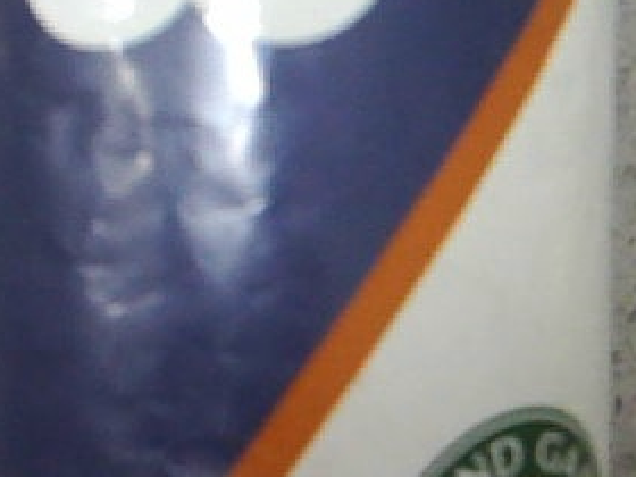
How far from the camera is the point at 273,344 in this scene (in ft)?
0.245

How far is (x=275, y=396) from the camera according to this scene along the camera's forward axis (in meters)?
0.075

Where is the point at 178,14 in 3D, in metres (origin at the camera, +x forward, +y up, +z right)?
(0.074, 0.015, -0.009)

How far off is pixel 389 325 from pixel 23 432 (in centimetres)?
2.6

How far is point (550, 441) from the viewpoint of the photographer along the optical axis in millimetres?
82

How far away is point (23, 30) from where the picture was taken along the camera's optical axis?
7.6cm

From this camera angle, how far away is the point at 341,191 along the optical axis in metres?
0.075

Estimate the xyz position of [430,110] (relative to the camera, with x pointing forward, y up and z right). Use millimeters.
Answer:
(76, 9, 8)

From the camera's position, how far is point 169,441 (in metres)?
0.075

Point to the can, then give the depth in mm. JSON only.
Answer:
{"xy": [253, 241], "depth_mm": 74}

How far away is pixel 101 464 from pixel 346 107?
29 millimetres

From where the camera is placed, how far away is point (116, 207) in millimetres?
74

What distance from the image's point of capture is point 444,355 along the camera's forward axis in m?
0.077

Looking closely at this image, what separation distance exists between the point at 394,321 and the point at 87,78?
26 millimetres
